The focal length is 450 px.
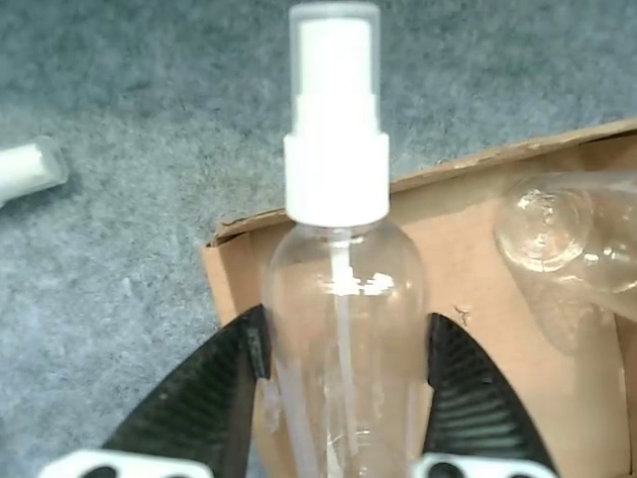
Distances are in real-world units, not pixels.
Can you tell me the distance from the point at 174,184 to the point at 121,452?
0.117 metres

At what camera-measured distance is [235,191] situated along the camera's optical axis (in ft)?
0.584

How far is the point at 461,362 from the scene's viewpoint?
4.13 inches

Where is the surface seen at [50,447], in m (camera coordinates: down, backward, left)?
(0.084, -0.187, 0.109)

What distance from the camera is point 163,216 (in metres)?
0.178

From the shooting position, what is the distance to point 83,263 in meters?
0.180

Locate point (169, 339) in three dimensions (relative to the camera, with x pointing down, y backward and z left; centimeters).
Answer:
(4.0, -18.4, 6.0)

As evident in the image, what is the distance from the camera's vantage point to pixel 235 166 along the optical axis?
177mm

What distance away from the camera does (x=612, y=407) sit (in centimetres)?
19.1

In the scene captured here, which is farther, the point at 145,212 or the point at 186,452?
the point at 145,212

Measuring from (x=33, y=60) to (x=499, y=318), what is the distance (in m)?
0.205

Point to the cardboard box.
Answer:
(471, 174)

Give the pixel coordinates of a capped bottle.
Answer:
[345, 290]

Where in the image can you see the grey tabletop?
[117,88]

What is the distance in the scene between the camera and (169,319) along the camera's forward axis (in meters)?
0.183

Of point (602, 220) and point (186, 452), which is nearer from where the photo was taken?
point (186, 452)

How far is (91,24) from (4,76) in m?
0.038

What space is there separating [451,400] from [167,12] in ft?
0.532

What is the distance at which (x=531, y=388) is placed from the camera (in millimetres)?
189

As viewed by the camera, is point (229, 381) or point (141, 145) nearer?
point (229, 381)
